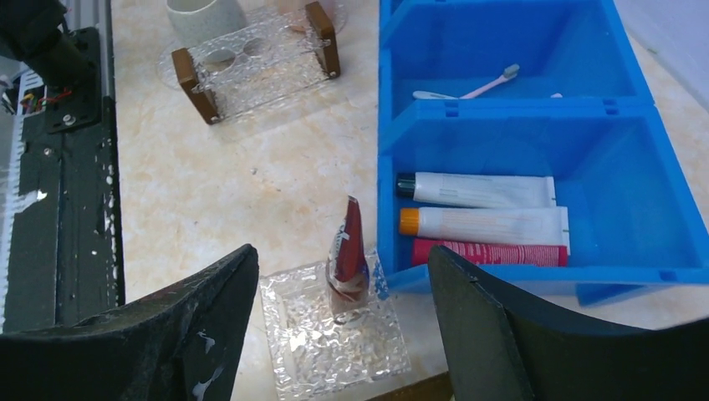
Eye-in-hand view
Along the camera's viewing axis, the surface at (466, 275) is 10.7 cm out.
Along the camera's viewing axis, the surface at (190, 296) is 9.0 cm out.
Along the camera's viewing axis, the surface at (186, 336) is 8.3 cm out.
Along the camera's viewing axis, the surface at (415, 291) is 35.5 cm out.
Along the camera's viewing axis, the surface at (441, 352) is 33.6 cm out.
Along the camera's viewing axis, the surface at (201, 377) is 9.1 cm out.
